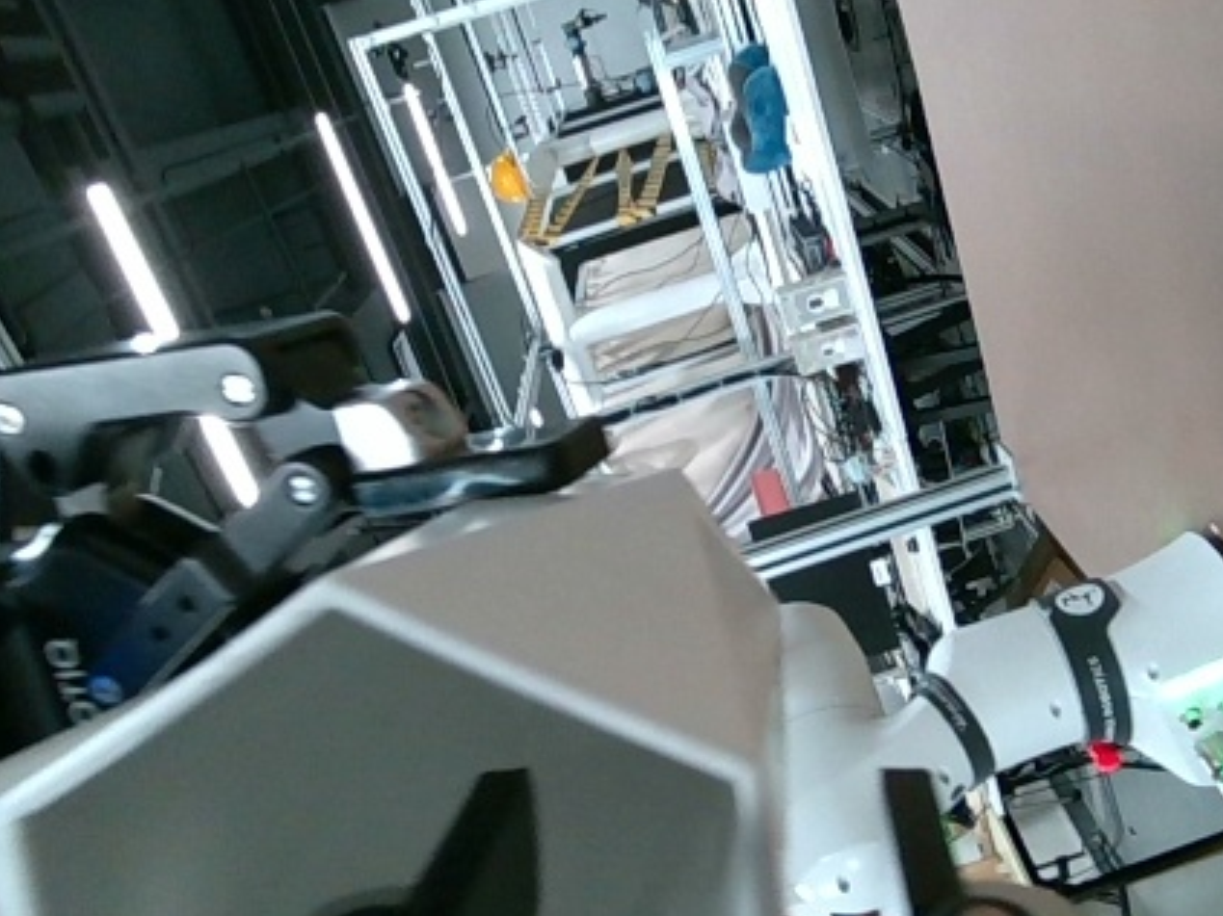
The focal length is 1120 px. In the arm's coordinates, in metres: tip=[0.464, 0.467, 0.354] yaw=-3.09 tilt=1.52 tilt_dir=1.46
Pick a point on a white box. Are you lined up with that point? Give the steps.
White box: pixel (420, 700)
Spot straight below the gripper: (729, 813)
Offset right in the image ≈ -0.028 m
Offset up in the image ≈ -0.010 m, ignoring height (the point only appears above the landing spot because of the viewpoint)
Image right, in the arm's axes = (cos(yaw), sin(yaw)) = (cos(-3.09), sin(-3.09)) = (-0.999, -0.052)
Image up, in the arm's axes = (-sin(yaw), cos(yaw)) = (0.052, -0.999)
Move = offset right × image right + offset up × image up = -0.028 × (-0.999, -0.052) + (-0.010) × (0.052, -0.999) = (0.027, 0.011) m
Goal = tip + move = (0.464, 0.467) + (0.027, 0.011) = (0.491, 0.478) m
Distance to move = √(0.027² + 0.011²) = 0.029 m
Lined up (within 0.02 m)? 0.029 ≥ 0.02, so no
